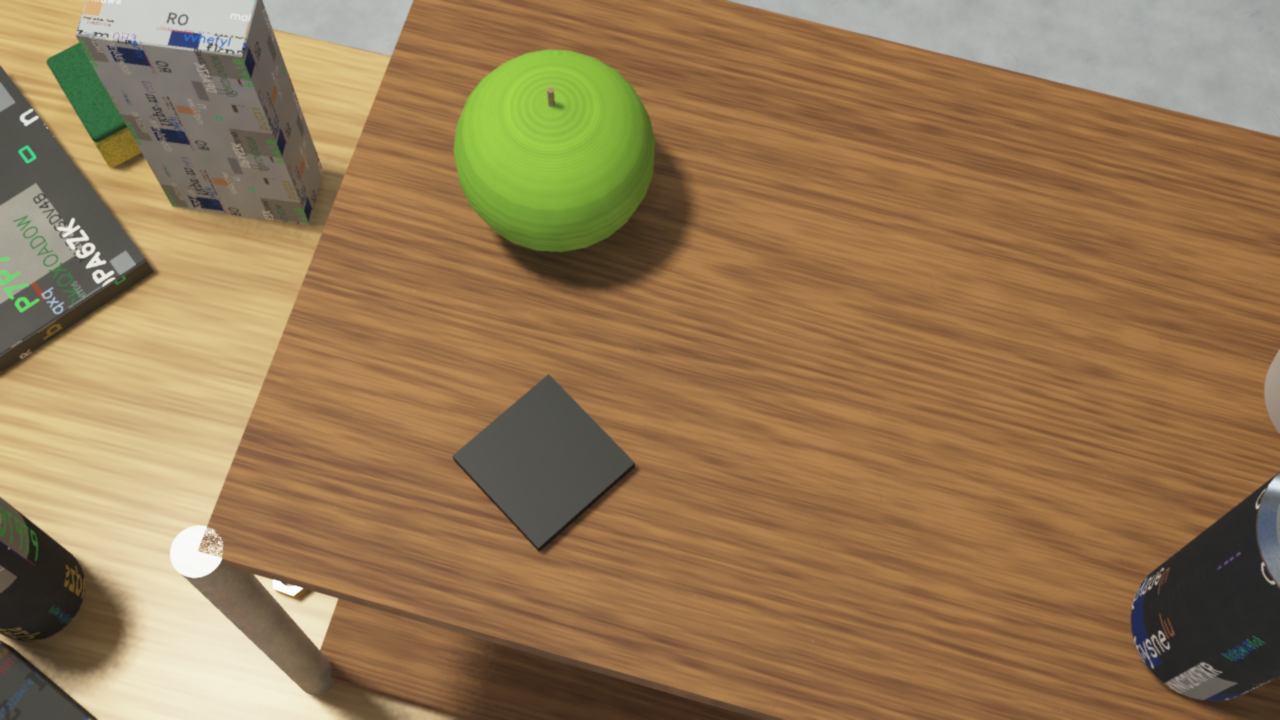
Comparing the box seen at x=207, y=103 and the tile seen at x=543, y=462, the smaller distance from the camera belongs to the tile.
The real-world distance between the spot at pixel x=846, y=323 and the tile seen at x=543, y=462 is approximately 13.2 cm.
Taking depth into account, the box seen at x=207, y=103 and the spot at pixel x=507, y=706 are 34.0 cm apart.
Between the spot at pixel x=507, y=706 and the spot at pixel x=846, y=323, the one lying at greater depth is the spot at pixel x=507, y=706.
The estimated depth of the spot at pixel x=154, y=82 from the camera is 80.1 cm.
The segment joining the spot at pixel x=64, y=203 and the spot at pixel x=417, y=640 has a length of 32.6 cm.
